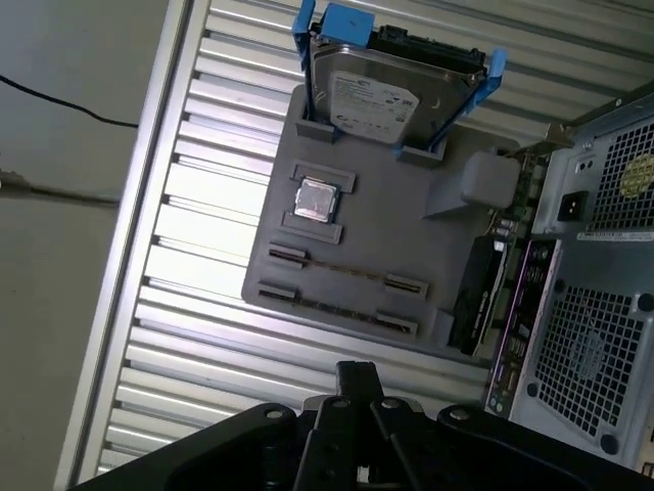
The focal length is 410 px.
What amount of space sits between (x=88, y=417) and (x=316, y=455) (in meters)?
0.391

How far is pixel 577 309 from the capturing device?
27.9cm

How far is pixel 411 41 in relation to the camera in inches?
8.68

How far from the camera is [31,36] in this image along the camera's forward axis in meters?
1.177

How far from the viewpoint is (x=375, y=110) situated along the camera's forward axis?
0.293 meters

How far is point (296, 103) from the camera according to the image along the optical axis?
14.47 inches

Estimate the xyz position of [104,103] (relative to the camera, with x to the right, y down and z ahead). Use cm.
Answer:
(-65.5, -42.9, 117.7)

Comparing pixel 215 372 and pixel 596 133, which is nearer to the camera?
pixel 596 133

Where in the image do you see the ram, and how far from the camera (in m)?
[345, 271], 0.365 m

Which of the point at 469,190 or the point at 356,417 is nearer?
the point at 356,417

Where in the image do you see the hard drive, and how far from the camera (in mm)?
[373,97], 270 mm

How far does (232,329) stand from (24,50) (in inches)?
51.66

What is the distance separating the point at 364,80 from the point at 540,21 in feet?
0.787

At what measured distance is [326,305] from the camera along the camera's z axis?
0.368 m

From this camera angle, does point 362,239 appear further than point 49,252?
No

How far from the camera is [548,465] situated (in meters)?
0.086

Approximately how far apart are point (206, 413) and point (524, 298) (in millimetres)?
308

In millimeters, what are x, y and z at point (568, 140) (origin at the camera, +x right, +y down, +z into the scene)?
(151, -68, 251)

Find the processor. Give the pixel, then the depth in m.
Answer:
[315,199], 0.356 m

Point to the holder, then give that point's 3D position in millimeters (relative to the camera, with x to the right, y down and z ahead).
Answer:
[409,225], at (74, -22, 368)

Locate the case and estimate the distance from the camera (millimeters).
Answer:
(594, 307), 264 millimeters

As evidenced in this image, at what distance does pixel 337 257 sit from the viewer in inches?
14.46
